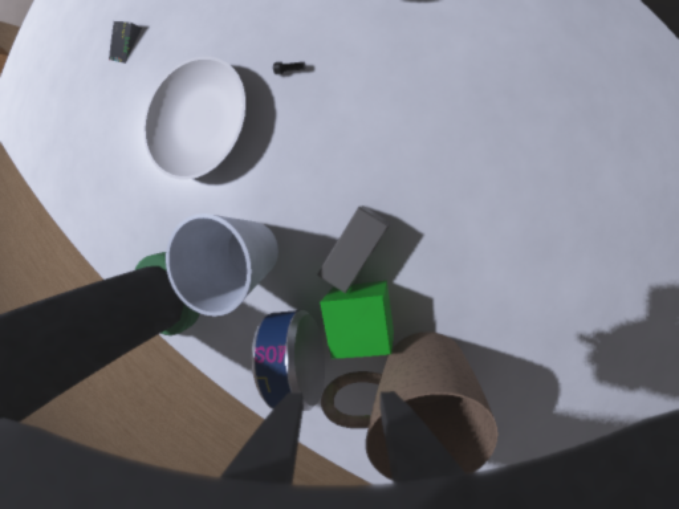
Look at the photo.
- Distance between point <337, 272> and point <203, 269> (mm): 115 mm
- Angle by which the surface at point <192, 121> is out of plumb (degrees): 90°
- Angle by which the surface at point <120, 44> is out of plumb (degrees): 67°
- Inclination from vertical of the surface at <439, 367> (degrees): 3°
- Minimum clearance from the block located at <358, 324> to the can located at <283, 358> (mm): 18 mm
